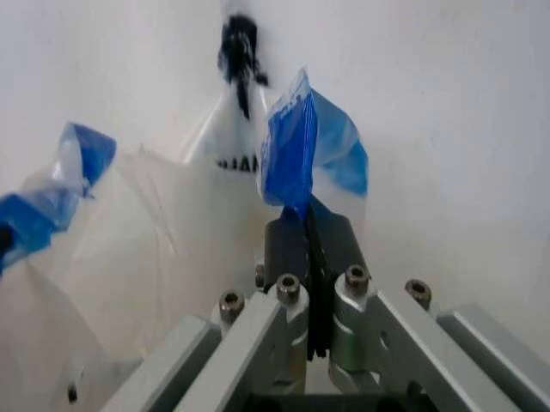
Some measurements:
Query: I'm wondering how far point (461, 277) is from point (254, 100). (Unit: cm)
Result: 35.9cm
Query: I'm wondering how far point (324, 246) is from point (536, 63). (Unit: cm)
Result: 38.8cm
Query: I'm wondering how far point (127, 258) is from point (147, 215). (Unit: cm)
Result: 9.5cm
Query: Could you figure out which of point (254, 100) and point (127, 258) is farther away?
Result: point (127, 258)
